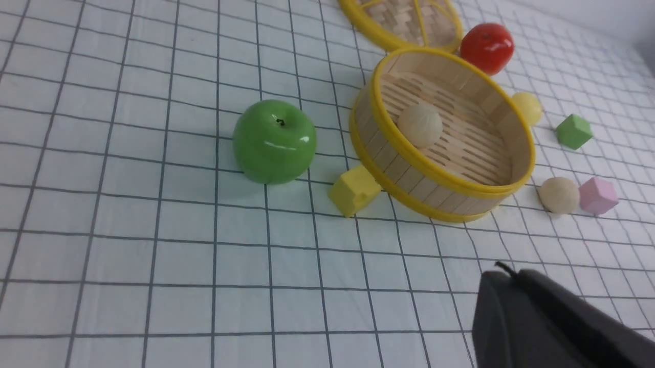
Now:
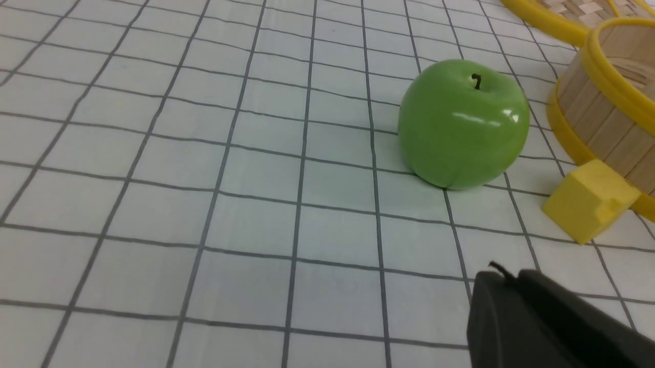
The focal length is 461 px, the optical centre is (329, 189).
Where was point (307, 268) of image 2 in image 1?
[164, 245]
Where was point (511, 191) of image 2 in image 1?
[310, 182]
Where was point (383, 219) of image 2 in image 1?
[219, 207]
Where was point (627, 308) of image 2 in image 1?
[364, 257]
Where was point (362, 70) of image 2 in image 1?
[214, 81]
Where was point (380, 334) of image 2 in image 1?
[211, 283]
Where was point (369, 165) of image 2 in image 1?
[213, 167]
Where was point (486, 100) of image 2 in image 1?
[287, 134]
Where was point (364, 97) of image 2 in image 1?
[214, 107]
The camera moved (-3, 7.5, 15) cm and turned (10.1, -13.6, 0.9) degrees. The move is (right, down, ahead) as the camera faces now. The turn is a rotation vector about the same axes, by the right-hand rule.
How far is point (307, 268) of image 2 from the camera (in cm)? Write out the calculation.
Match in image 1: (164, 245)
Lens distortion: small
Corrected for the turn = (164, 245) rotated by (-10.1, 13.6, -0.9) degrees = (278, 327)
Disparity in y = 327 - 268 = 59 px
Pixels from centre = 327 - 189 = 138 px
Depth = (focal length · move down - pixels from centre · move ahead) / disparity = (461 · 7.5 - 138 · 15) / 59 = (3457.5 - 2070) / 59 = 1387.5 / 59 = 23.5 cm
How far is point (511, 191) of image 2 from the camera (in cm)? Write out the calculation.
Match in image 1: (310, 182)
Lens distortion: small
Corrected for the turn = (310, 182) rotated by (-10.1, 13.6, -0.9) degrees = (422, 264)
Disparity in x = 422 - 511 = -89 px
Pixels from centre = 422 - 329 = 93 px
Depth = (focal length · move right - pixels from centre · move ahead) / disparity = (461 · (-3) - 93 · 15) / (-89) = (-1383 - 1395) / (-89) = -2778 / (-89) = 31.2 cm
